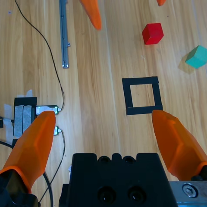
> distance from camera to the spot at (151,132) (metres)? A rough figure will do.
About 0.45 meters.
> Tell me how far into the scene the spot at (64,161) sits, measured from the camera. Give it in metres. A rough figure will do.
About 0.41 meters.
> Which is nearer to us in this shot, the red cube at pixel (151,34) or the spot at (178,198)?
The spot at (178,198).
